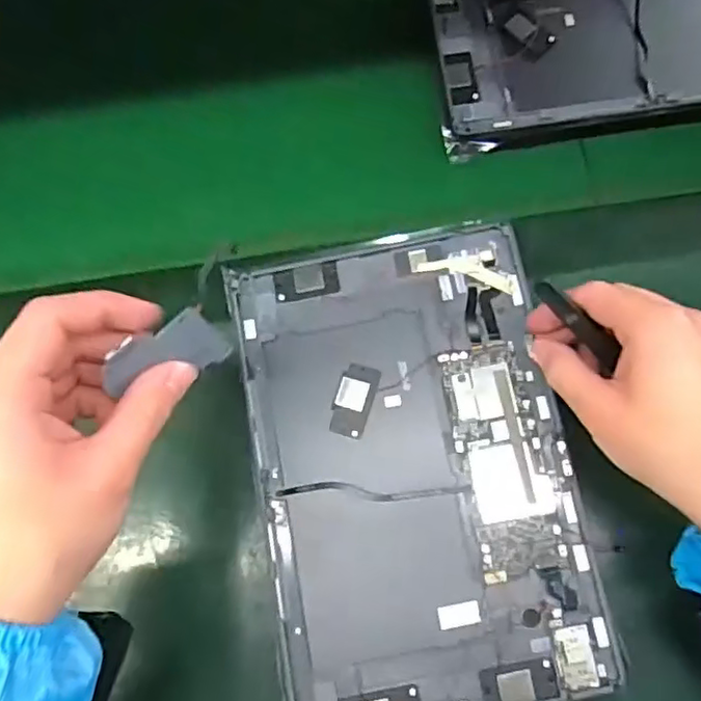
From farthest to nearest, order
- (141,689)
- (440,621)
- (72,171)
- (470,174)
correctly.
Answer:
(72,171) > (470,174) > (141,689) > (440,621)

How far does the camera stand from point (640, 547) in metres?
0.340

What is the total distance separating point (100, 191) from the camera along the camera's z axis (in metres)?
0.468

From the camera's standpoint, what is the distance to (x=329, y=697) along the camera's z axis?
1.084 ft

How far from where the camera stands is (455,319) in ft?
1.214

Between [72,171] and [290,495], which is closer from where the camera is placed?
[290,495]

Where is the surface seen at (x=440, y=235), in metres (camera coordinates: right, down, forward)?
(0.054, -0.068, 0.386)

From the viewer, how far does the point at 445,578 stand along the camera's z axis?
340 millimetres

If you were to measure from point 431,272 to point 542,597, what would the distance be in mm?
187

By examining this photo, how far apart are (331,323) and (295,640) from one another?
170 mm

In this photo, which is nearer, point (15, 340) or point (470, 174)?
point (15, 340)

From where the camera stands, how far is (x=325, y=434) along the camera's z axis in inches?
14.33

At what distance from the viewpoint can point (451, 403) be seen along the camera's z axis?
35.8cm

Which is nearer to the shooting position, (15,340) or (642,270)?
(15,340)

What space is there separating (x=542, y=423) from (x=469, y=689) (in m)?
0.140

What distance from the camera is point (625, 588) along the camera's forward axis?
34.2 centimetres

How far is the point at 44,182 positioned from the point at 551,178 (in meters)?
0.341

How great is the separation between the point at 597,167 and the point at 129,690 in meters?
0.443

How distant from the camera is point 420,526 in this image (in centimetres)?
34.8

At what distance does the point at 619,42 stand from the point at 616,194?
0.320 feet

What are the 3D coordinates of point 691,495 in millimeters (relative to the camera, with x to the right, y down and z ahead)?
(141, 60, 260)

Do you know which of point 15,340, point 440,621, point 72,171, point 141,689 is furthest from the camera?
point 72,171

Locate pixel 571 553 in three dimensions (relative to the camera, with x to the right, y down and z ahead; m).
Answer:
(0.115, 0.105, 0.332)
